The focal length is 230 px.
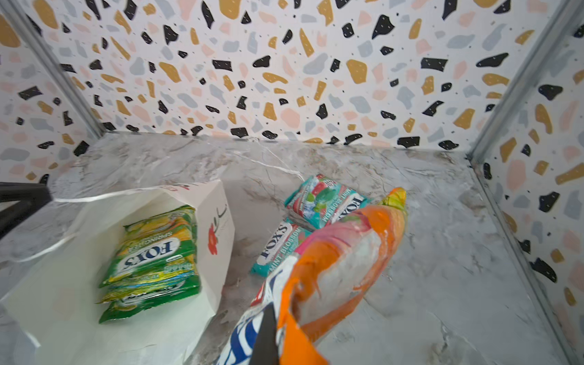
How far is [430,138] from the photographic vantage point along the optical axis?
0.646 metres

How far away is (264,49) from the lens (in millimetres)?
556

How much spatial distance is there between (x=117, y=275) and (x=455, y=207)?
0.642 metres

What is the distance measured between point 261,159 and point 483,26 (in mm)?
538

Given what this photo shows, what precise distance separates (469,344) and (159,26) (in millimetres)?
850

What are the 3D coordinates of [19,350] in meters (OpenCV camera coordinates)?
(-0.455, 0.263, 0.352)

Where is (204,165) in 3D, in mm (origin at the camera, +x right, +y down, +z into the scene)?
(-248, -44, 637)

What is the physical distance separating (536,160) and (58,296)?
2.634 ft

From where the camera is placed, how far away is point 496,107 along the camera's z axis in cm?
56.4

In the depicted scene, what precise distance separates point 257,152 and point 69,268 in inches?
18.51

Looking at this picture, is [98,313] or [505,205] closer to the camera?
[98,313]

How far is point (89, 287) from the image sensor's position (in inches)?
11.77

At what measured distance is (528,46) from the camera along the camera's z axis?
483 mm

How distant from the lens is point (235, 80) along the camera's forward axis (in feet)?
2.033

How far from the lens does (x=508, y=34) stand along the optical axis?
0.474 meters

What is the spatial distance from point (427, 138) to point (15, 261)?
1021 mm

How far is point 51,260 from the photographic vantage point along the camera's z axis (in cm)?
23.3

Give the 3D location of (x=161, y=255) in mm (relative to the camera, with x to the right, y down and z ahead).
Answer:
(-204, 107, 345)

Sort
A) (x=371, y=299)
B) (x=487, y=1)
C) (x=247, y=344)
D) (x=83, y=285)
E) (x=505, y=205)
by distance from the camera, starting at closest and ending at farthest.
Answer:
(x=247, y=344), (x=83, y=285), (x=371, y=299), (x=487, y=1), (x=505, y=205)

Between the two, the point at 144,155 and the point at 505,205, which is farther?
the point at 144,155

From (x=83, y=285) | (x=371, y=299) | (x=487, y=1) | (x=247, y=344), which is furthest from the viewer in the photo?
(x=487, y=1)

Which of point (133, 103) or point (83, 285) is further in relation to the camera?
point (133, 103)

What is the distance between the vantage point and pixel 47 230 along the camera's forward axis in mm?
509
